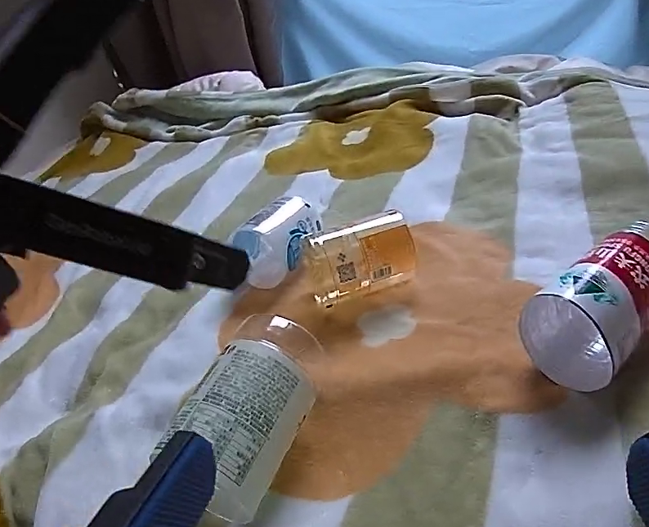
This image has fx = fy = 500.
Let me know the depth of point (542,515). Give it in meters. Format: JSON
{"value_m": 0.192}
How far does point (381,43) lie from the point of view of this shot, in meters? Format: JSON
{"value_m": 1.195}
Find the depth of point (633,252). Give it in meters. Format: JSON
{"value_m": 0.260}
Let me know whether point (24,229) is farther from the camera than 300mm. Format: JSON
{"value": false}
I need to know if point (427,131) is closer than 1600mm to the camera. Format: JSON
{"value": true}
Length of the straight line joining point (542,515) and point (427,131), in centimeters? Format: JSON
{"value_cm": 54.8}
